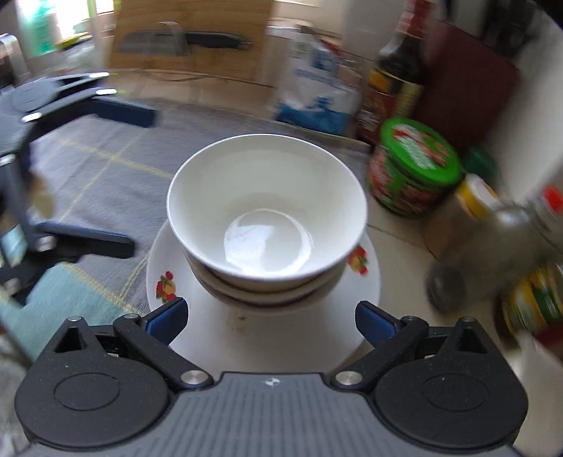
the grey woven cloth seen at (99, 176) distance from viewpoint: 0.281 m
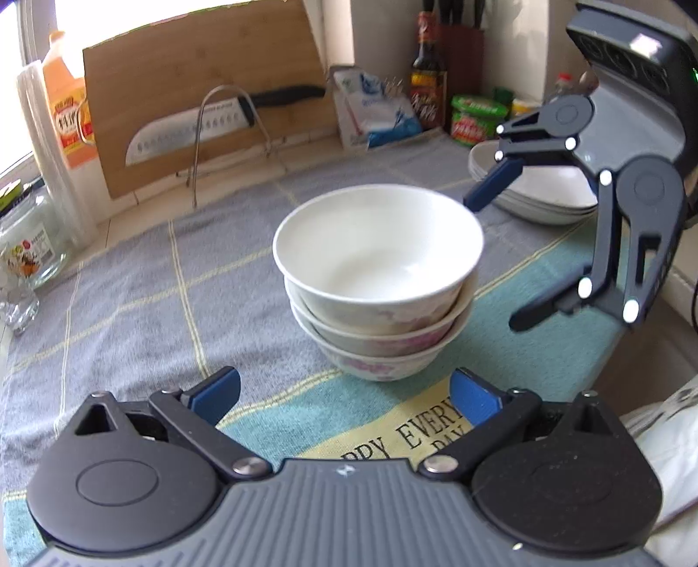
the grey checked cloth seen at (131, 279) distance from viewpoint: 0.293 m
